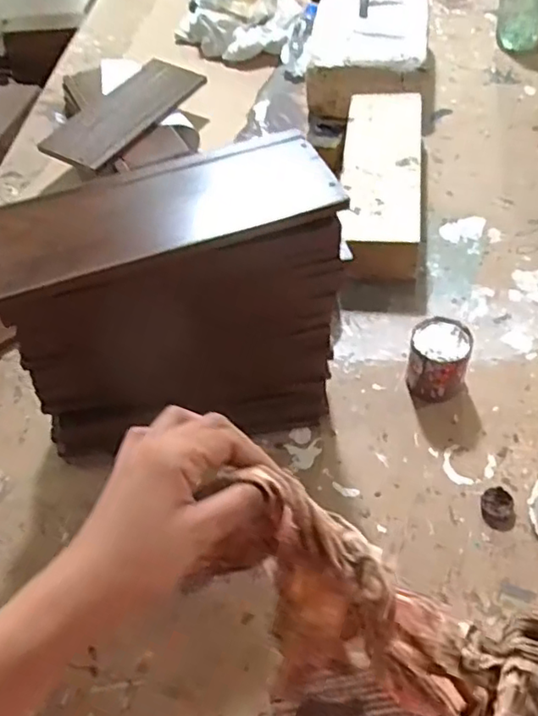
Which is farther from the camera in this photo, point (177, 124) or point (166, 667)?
point (177, 124)

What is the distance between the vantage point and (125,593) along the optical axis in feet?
0.990

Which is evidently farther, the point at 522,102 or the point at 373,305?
the point at 522,102

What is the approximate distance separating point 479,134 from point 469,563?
0.726m

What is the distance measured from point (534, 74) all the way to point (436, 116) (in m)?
0.216

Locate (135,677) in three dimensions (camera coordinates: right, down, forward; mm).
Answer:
(-119, 286, 540)

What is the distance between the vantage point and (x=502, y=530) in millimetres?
597

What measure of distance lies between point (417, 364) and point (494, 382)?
0.106 m

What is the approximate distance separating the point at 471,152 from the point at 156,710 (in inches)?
35.04

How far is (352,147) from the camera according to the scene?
89.3cm

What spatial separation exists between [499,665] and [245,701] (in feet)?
0.717

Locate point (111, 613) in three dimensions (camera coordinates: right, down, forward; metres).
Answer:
(-0.079, 0.128, 0.302)

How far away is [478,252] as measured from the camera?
0.836 metres

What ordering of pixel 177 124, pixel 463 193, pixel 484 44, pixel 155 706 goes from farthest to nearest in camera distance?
pixel 484 44 → pixel 177 124 → pixel 463 193 → pixel 155 706

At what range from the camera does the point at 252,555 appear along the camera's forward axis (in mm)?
378

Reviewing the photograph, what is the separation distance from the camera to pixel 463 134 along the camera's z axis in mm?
1003

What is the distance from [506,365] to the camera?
0.720 metres

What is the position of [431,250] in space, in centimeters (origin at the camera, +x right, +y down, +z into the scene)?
(22.9, -15.2, 84.9)

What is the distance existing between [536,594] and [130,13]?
52.73 inches

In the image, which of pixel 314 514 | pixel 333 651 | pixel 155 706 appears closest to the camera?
pixel 314 514

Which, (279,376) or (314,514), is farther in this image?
(279,376)

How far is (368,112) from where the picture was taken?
943 mm

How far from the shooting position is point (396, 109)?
93.9 cm
